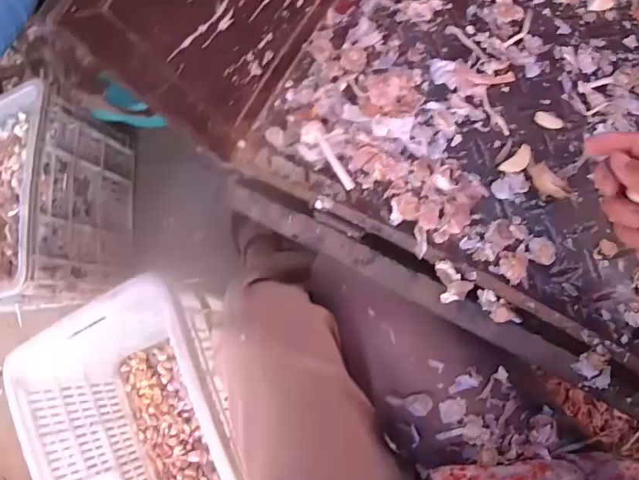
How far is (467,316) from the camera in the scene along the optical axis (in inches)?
14.45

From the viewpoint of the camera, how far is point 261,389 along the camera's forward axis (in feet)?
1.168

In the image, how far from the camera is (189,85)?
334 millimetres

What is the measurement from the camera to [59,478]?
60.0 cm

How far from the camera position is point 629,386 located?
31.5cm

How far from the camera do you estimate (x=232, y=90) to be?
382mm

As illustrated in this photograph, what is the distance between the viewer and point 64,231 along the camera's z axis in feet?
2.409

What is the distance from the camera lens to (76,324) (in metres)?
0.612

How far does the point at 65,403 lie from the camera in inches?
27.44

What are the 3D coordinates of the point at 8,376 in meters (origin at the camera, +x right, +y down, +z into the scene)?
(-0.505, 0.197, 0.613)

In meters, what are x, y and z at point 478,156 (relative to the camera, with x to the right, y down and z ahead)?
(0.133, -0.073, 0.382)
